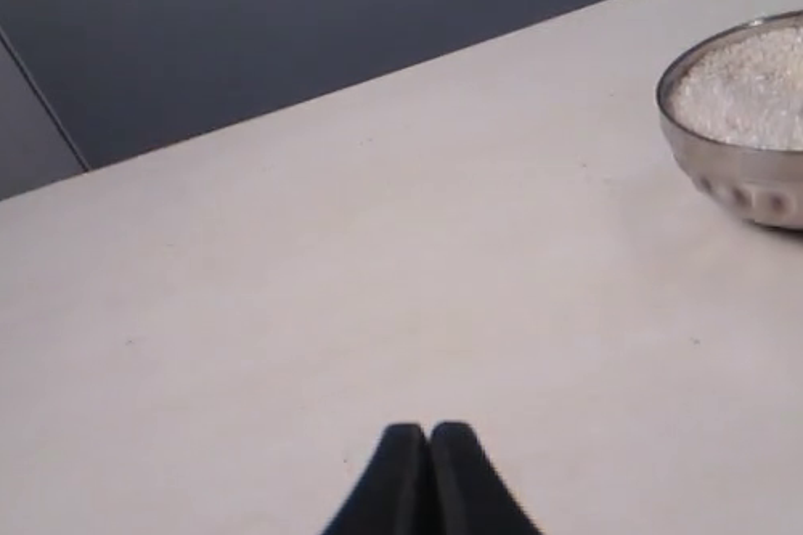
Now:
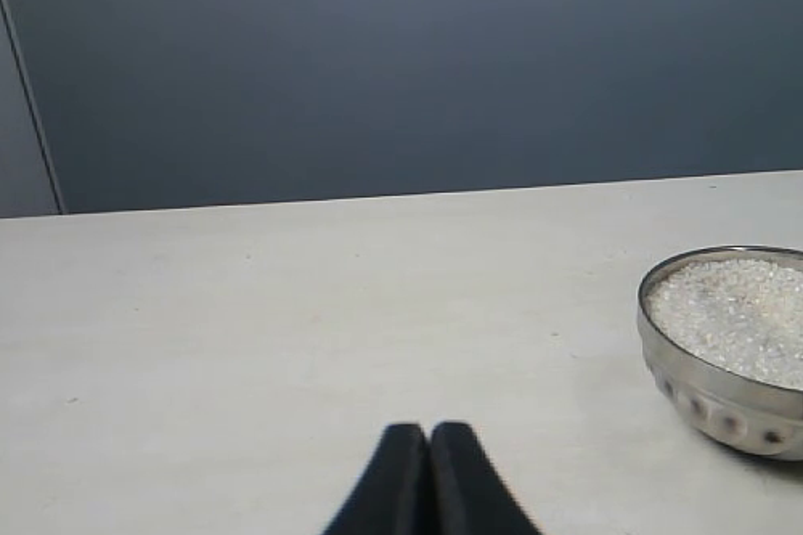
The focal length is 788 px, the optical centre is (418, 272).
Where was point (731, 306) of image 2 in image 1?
[761, 84]
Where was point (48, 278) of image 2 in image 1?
[82, 233]
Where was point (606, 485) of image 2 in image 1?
[660, 298]
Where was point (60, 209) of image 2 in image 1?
[84, 166]
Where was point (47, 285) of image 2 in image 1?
[82, 239]
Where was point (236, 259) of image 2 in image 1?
[254, 170]
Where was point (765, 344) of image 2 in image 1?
[801, 113]
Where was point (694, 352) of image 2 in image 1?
[725, 140]
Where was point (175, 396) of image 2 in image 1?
[224, 313]
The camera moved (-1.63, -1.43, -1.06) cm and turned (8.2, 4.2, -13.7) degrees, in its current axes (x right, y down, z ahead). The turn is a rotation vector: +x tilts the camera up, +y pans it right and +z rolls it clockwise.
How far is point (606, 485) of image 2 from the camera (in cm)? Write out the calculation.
In image 1: (660, 298)
Lens distortion: small
Corrected for the turn = (660, 298) rotated by (-8.2, -4.2, 13.7) degrees = (576, 460)
Disparity in x = 576 - 606 = -30 px
Pixels from centre = 576 - 418 = 158 px
Depth = (focal length * move right - pixels from centre * move ahead) / disparity = (788 * (-1.63) - 158 * (-1.06)) / (-30) = (-1284.44 - (-167.48)) / (-30) = -1116.96 / (-30) = 37.2 cm
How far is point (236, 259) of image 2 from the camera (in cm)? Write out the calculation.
In image 1: (254, 170)
Lens distortion: small
Corrected for the turn = (254, 170) rotated by (-8.2, -4.2, 13.7) degrees = (211, 239)
Disparity in x = 211 - 236 = -25 px
Pixels from centre = 211 - 418 = -207 px
Depth = (focal length * move right - pixels from centre * move ahead) / disparity = (788 * (-1.63) - (-207) * (-1.06)) / (-25) = (-1284.44 - 219.42) / (-25) = -1503.86 / (-25) = 60.2 cm
